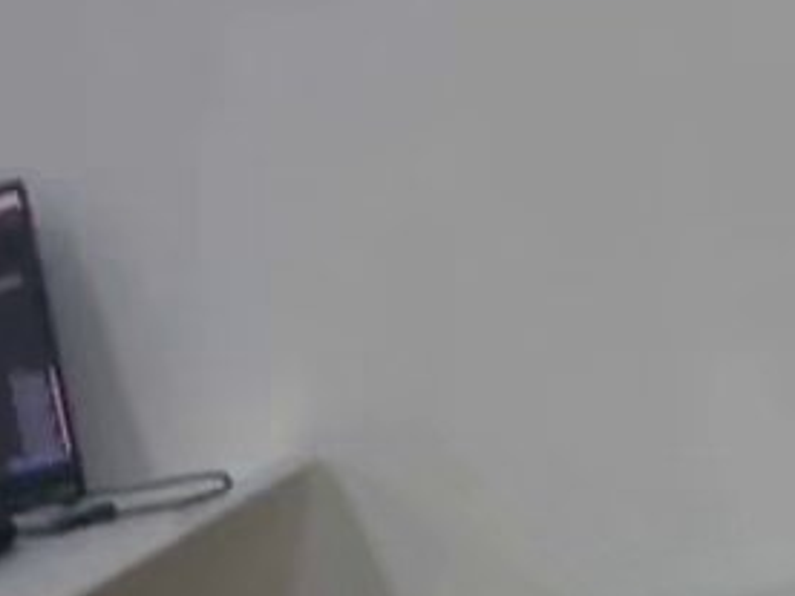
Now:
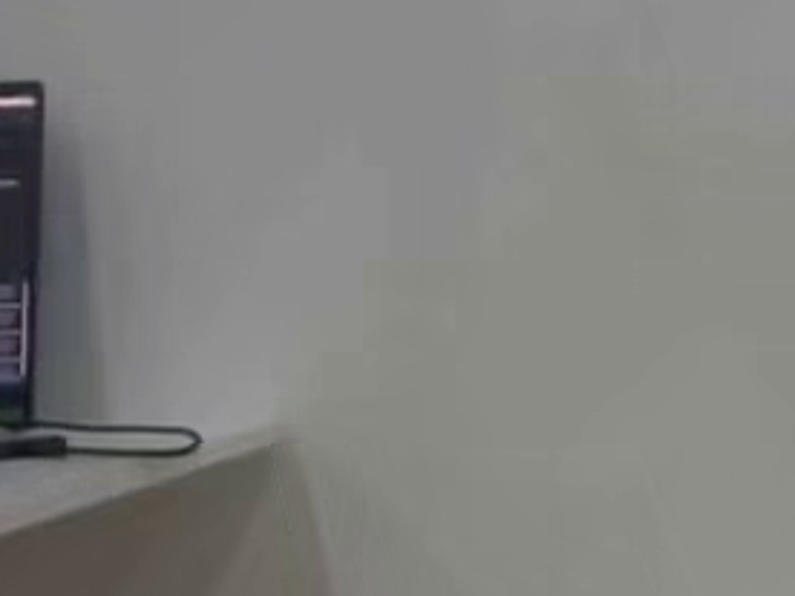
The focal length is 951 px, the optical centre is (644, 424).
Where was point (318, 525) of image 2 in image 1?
[367, 533]
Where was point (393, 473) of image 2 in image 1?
[424, 471]
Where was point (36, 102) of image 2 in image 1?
[20, 199]
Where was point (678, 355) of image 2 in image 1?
[666, 302]
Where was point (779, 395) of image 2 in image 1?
[772, 320]
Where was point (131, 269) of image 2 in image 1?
[143, 332]
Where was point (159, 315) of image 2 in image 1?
[179, 369]
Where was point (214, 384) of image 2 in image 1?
[243, 422]
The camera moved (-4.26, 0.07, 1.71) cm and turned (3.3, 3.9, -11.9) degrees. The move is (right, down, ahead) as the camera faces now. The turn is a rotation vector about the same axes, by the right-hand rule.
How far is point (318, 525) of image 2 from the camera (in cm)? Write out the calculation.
Same point in image 1: (367, 533)
Lens distortion: small
Without the rotation = (367, 533) rotated by (-3.3, -3.9, 11.9) degrees = (271, 523)
Shift in x = 271 - 318 = -47 px
Pixels from centre = 271 - 644 = -373 px
Depth = (focal length * move right - pixels from centre * move ahead) / shift = (951 * (-4.26) - (-373) * 1.71) / (-47) = (-4051.26 - (-637.83)) / (-47) = -3413.43 / (-47) = 72.6 cm
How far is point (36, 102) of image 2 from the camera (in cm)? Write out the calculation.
Same point in image 1: (20, 199)
Lens distortion: too large to triangulate
Estimated depth ~ 69.9 cm
